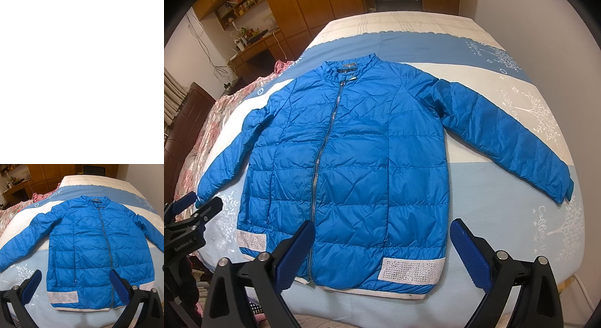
How far does the camera sit from the blue quilted puffer jacket at (x=96, y=247)? -> 0.308 meters.
closer to camera: the blue-and-white patterned bedspread at (x=21, y=273) or the spot at pixel (x=116, y=277)? -> The spot at pixel (x=116, y=277).
What is the Euclidean distance between the blue quilted puffer jacket at (x=96, y=247) and the blue-and-white patterned bedspread at (x=21, y=273)? -> 0.334 meters.
So how far away from us is the spot at pixel (x=104, y=262) in this picture? -> 0.284 meters.
